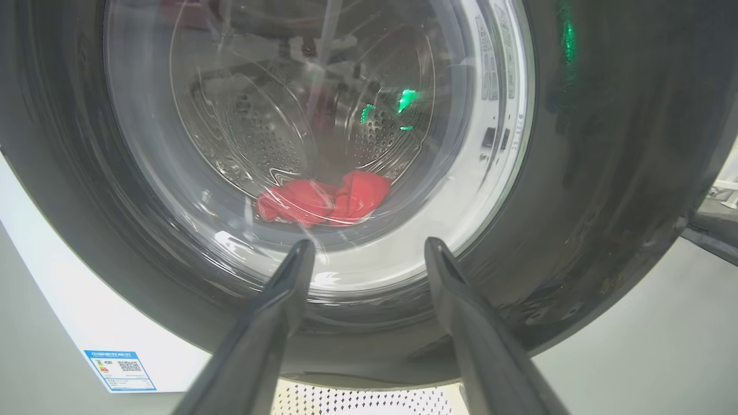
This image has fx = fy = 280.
<question>Which of these two is further from the camera: the spot at pixel (84, 280), the spot at pixel (112, 271)?</question>
<answer>The spot at pixel (84, 280).</answer>
<question>Guess how far the spot at pixel (166, 157) is from the lens. Give it in centimetres.</question>
<answer>Approx. 27.3 cm.</answer>
<question>distance from camera to the spot at pixel (94, 208)? Give it in centimetres.</question>
<answer>Approx. 24.1 cm.</answer>
<question>What distance is the spot at pixel (138, 38) from the camera at? Give it in centimetres.</question>
<answer>Approx. 22.0 cm.</answer>
<question>How much distance separates the camera from the spot at pixel (113, 68)? Give it in centimetres.</question>
<answer>Approx. 22.1 cm.</answer>
<question>How much is the distance from the spot at pixel (112, 271) to the spot at pixel (157, 84)? Give it in centimetres.</question>
<answer>Approx. 17.8 cm.</answer>
<question>Work out how far the spot at pixel (157, 84) is from the camera's viewpoint. Give it in centimetres.</question>
<answer>Approx. 24.4 cm.</answer>
